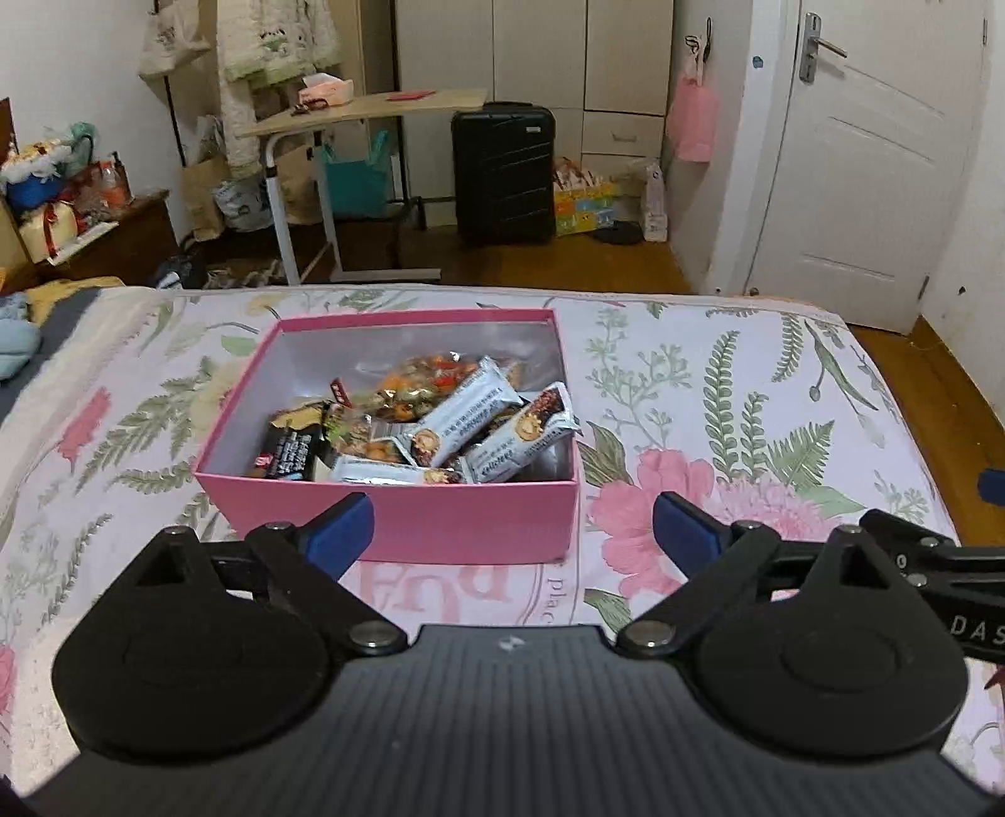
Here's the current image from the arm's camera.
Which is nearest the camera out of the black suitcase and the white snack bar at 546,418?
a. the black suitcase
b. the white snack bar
b.
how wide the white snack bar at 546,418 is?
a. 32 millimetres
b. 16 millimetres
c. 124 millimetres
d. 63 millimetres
a.
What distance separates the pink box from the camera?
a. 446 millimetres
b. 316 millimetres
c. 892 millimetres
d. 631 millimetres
b.
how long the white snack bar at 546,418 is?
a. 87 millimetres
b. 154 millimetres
a.
